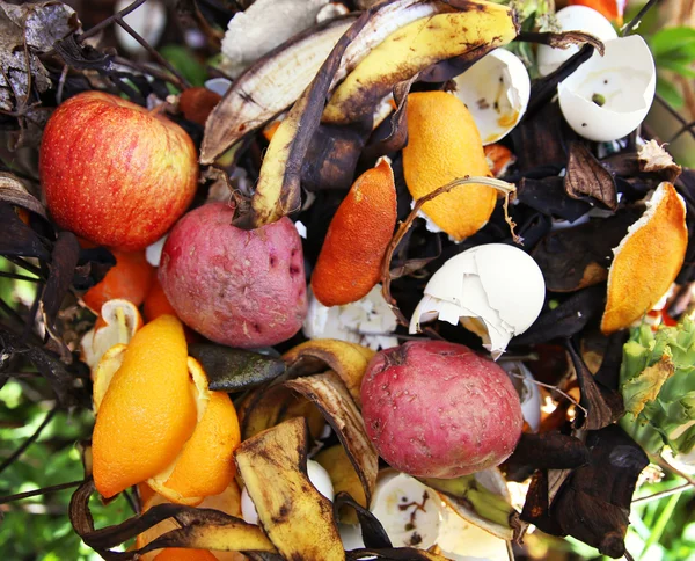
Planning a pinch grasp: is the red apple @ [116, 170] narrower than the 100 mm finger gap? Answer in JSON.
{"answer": true}
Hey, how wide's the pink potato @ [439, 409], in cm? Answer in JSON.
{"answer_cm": 6.1}
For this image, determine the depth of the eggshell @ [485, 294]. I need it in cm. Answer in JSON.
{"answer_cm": 42.5}
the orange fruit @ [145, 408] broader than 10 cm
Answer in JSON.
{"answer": false}
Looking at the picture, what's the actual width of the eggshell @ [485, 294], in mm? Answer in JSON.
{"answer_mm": 52}
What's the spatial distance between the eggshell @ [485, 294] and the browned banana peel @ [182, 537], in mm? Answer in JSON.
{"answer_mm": 172}
